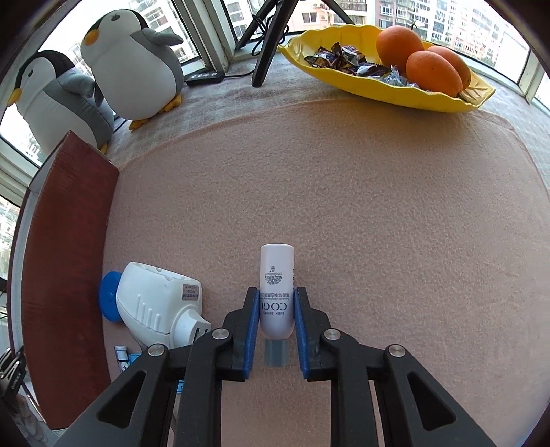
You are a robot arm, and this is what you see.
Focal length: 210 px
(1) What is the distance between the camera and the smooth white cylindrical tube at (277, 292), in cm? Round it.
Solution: 11 centimetres
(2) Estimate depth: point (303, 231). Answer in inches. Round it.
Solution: 6 inches
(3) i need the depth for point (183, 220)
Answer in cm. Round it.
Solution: 18 centimetres
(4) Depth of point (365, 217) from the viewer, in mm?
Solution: 147 millimetres
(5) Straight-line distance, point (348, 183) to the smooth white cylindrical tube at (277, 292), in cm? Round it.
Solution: 10 centimetres
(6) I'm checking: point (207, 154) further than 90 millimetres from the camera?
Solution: Yes
